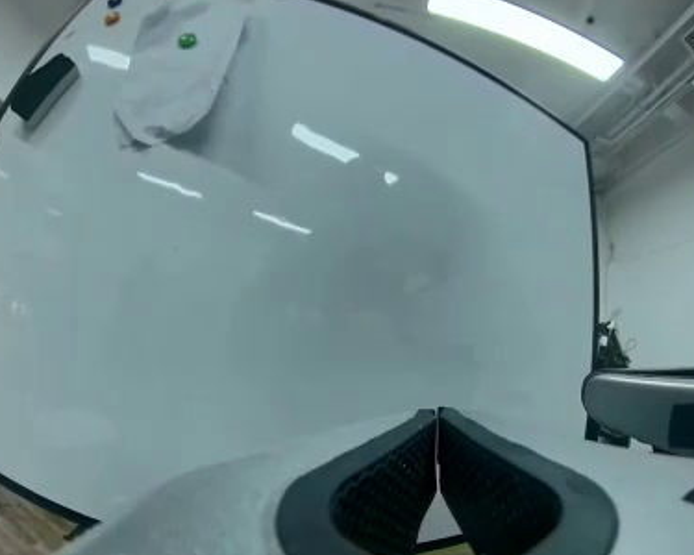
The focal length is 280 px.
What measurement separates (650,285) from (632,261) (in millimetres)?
325

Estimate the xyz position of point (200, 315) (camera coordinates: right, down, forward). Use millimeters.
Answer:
(-172, 44, 328)

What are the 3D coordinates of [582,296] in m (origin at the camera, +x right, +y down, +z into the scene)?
(0.472, 0.044, 0.439)

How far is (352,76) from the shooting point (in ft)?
1.327

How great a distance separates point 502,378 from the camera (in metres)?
0.383

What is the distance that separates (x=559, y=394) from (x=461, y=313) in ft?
0.910

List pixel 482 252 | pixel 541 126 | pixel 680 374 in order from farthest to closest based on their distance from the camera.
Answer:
pixel 541 126, pixel 482 252, pixel 680 374

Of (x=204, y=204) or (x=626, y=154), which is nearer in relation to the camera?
(x=204, y=204)

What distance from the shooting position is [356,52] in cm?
41.2

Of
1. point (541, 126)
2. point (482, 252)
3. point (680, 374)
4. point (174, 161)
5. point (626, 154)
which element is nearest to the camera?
point (680, 374)

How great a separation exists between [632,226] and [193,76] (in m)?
3.116

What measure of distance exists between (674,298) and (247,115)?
2707mm

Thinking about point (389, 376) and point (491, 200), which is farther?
point (491, 200)

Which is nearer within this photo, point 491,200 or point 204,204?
point 204,204

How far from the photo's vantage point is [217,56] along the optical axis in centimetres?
33.5

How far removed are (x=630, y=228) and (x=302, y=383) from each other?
3.018 m

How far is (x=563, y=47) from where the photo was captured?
94.9 cm

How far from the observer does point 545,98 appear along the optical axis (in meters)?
1.635

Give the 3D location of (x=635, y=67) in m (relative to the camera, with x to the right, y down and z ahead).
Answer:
(1.745, -1.415, 0.904)

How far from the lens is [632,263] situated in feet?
5.479

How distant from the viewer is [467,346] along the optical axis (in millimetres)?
380

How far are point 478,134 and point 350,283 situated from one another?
0.365 m

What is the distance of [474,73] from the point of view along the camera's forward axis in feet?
1.510
